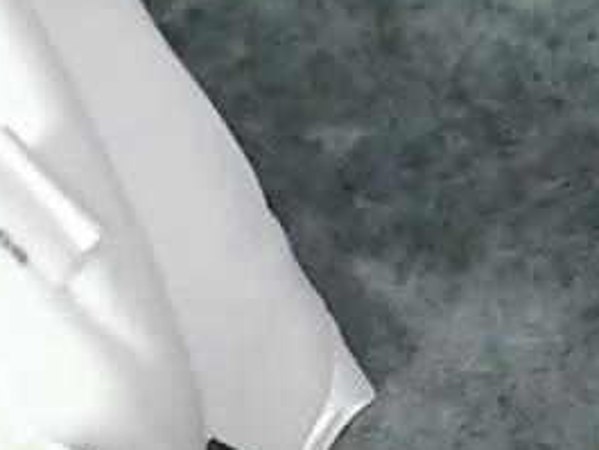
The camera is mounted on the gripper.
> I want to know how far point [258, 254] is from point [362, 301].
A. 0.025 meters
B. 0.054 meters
A
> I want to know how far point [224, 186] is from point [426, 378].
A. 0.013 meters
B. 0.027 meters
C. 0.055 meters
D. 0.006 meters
C
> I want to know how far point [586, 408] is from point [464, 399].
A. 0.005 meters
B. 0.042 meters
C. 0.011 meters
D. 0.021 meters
D
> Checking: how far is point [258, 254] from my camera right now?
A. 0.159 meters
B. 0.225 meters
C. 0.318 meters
A
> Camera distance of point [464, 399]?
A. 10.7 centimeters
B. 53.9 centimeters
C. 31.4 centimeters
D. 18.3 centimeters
D
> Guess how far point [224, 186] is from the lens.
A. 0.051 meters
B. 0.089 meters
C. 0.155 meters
C
